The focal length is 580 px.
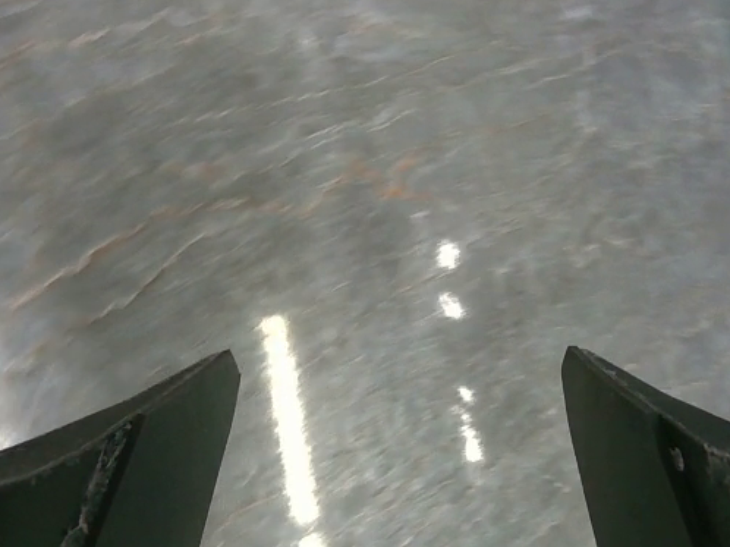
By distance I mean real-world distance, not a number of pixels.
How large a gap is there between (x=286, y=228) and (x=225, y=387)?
5.62 inches

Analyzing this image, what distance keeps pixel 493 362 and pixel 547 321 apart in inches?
1.90

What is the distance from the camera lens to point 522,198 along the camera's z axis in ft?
1.12

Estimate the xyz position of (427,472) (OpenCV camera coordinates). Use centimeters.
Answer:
(3.4, 10.9, 30.7)

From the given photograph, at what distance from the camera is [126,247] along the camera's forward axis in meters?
0.25

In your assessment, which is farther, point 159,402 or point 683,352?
point 683,352

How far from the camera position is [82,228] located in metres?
0.24

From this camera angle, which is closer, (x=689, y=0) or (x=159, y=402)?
(x=159, y=402)

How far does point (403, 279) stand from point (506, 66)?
0.472 feet

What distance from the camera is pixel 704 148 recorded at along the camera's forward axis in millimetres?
420

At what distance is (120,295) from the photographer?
0.802ft

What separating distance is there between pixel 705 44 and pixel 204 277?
41.0cm

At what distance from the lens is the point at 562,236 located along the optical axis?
13.93 inches

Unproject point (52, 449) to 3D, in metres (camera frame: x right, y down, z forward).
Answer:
(-0.047, 0.026, 0.088)

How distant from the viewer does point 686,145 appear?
41.1cm

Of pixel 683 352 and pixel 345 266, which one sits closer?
pixel 345 266

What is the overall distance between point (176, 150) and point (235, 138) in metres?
0.03

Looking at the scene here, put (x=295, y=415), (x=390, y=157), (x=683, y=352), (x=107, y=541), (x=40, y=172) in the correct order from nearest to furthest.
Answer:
(x=107, y=541)
(x=40, y=172)
(x=295, y=415)
(x=390, y=157)
(x=683, y=352)

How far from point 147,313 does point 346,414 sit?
0.11 meters

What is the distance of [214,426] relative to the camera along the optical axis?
0.13 m

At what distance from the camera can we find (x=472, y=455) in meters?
0.32

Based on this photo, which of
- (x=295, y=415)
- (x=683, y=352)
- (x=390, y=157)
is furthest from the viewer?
(x=683, y=352)

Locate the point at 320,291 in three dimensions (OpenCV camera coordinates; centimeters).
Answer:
(-2.1, 0.9, 28.3)
